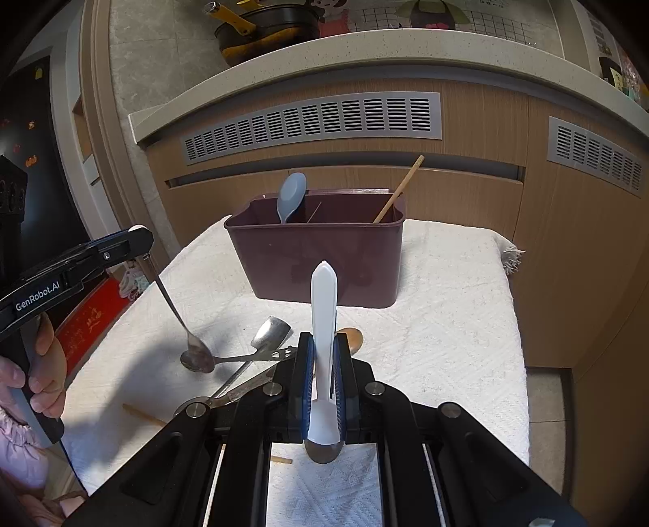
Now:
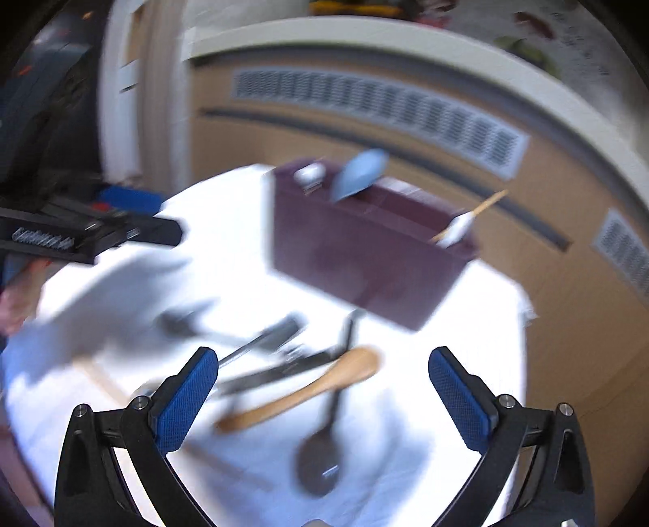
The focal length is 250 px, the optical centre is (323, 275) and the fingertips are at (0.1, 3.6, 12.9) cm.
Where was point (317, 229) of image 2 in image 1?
[272, 251]
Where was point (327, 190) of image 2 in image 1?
[277, 215]
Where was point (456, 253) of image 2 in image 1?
[388, 223]
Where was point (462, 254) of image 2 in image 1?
[393, 222]
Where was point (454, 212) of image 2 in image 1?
[389, 189]
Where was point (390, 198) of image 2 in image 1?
[325, 201]
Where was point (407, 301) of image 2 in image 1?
[375, 285]
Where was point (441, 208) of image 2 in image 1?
[376, 190]
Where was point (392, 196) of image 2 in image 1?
[326, 198]
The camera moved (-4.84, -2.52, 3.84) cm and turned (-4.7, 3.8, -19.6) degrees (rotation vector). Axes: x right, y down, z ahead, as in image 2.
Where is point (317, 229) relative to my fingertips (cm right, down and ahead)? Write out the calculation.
Same point in image 1: (272, 251)
Lens distortion: small
With the camera's turn undone = (272, 251) rotated by (4.7, -3.8, 19.6) degrees = (269, 211)
Disparity in x = 269 - 317 = -48 px
Pixels from centre = 269 - 323 = -54 px
Depth = (focal length × move right - pixels from centre × move ahead) / disparity = (250 × (-4.84) - (-54) × 3.84) / (-48) = (-1210 - (-207.36)) / (-48) = -1002.64 / (-48) = 20.9 cm
Right of the camera = (x - centre x) × depth / focal length = (317 - 323) × 20.9 / 250 = -0.5 cm
Down from the camera = (y - centre y) × depth / focal length = (229 - 275) × 20.9 / 250 = -3.8 cm
From the fingertips = (right, down, depth) - fingertips = (-0.5, -3.8, 20.9) - (0.1, 3.6, 12.9) = (-0.6, -7.4, 8.0) cm
Is that point where the fingertips would close? no
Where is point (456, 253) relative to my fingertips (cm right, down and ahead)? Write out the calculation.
Same point in image 1: (388, 223)
Lens distortion: too large to triangulate
Depth ≈ 16.5 cm
Right of the camera ≈ 9.8 cm
Down from the camera ≈ -1.6 cm
From the fingertips = (right, down, depth) - fingertips = (9.8, -1.6, 16.5) - (0.1, 3.6, 12.9) = (9.7, -5.2, 3.6) cm
Is that point where the fingertips would close? no
